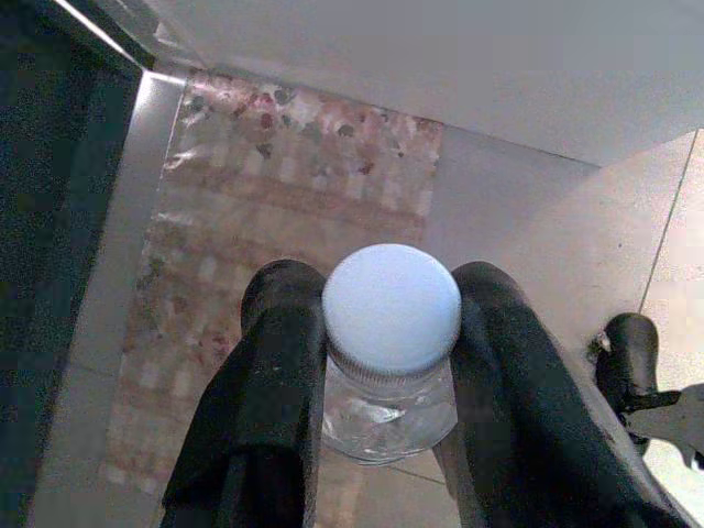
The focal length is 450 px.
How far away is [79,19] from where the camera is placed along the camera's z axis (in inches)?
20.53

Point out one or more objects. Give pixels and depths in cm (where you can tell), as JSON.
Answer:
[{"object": "patterned mat", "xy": [276, 177], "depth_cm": 66.1}, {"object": "clear bottle", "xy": [391, 413]}]

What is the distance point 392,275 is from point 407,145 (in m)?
0.589

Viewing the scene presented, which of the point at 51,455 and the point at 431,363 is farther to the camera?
the point at 51,455

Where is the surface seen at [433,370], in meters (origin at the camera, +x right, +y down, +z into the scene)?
(0.014, 0.020, 0.081)

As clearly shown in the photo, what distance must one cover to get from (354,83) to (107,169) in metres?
0.395

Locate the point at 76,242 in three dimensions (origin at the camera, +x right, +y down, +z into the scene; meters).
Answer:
(-0.426, -0.031, 0.682)

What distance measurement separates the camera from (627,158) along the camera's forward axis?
2.039ft

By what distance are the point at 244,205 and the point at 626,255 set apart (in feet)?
1.802

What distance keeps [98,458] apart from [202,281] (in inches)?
12.70

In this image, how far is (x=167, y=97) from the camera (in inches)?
26.34

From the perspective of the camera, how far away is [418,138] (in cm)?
64.3

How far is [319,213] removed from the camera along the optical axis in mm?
657

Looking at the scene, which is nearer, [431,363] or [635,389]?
[431,363]

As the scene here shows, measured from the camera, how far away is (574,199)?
2.053 ft

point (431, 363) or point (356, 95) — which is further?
point (356, 95)

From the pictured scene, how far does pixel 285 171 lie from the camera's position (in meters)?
0.660

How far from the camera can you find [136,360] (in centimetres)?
68.4
